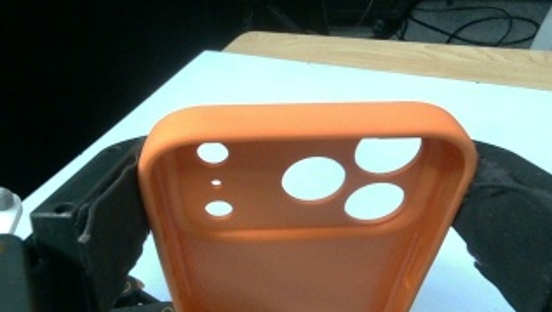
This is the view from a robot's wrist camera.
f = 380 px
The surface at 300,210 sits 11 centimeters from the camera.
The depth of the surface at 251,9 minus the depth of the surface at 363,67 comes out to 101 centimeters.
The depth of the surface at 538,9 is 151 centimeters.
